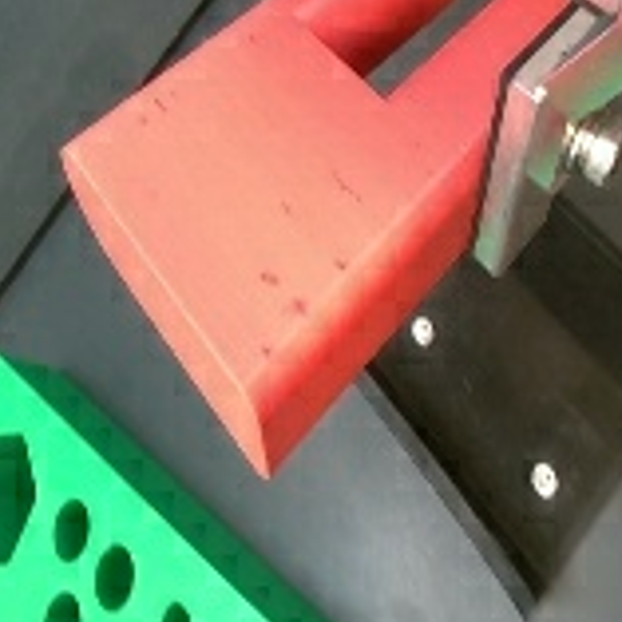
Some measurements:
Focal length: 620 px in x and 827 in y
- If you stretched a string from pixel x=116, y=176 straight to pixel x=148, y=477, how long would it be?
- About 23.1 cm
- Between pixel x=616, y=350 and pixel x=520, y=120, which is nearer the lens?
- Pixel x=520, y=120
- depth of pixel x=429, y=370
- About 30.3 cm
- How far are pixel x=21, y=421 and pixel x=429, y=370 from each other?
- About 21.3 cm
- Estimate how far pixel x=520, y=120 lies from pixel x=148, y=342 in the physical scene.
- About 30.3 cm
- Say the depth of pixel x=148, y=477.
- About 33.3 cm
